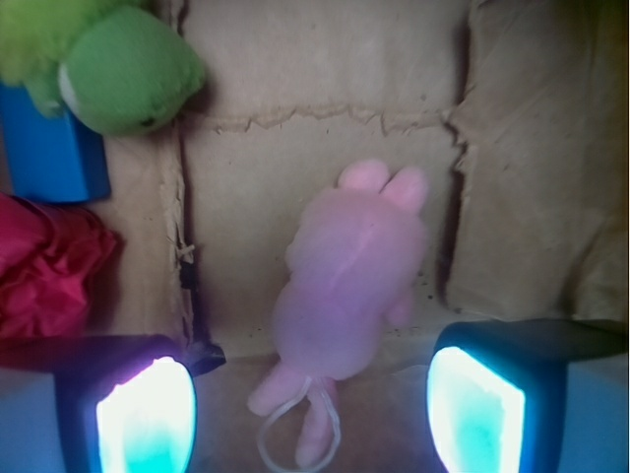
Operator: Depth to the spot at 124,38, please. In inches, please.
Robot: From the lens, the spot at 124,38 is about 3.2 in away.
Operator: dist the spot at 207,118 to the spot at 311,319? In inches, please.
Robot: Taking depth into account, the spot at 207,118 and the spot at 311,319 are 3.2 in apart.
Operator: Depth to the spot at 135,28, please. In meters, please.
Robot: Relative to the camera, the spot at 135,28 sits at a depth of 0.082 m.
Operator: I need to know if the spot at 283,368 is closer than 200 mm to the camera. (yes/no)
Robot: yes
